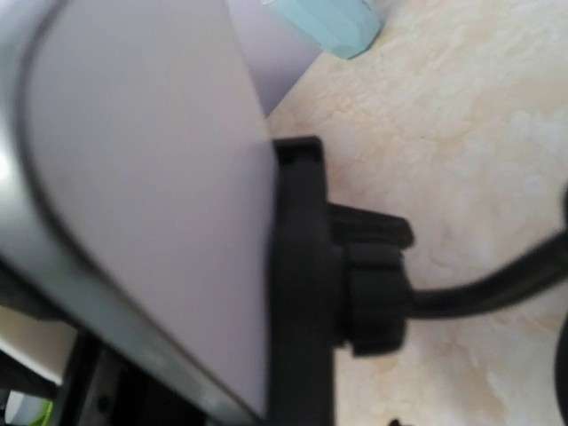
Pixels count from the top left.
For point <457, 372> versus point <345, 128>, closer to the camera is point <457, 372>.
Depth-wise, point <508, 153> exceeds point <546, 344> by 6.9 cm.
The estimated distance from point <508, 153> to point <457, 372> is 13.9 cm.
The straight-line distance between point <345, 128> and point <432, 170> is 13.1 cm.
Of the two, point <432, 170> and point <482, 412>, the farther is point <432, 170>.
